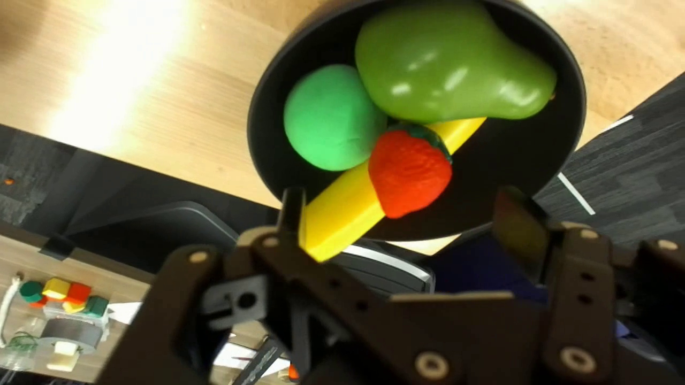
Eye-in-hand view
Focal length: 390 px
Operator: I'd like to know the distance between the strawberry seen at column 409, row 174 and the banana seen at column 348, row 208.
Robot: About 5.6 cm.
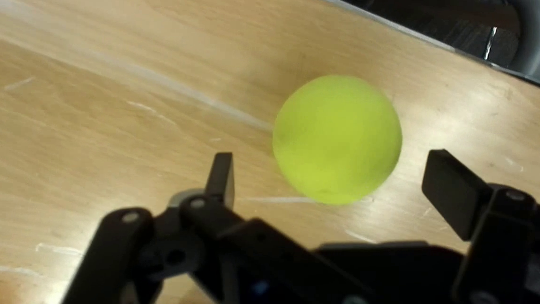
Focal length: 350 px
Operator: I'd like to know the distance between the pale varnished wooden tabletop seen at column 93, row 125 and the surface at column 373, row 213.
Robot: About 16.7 cm.
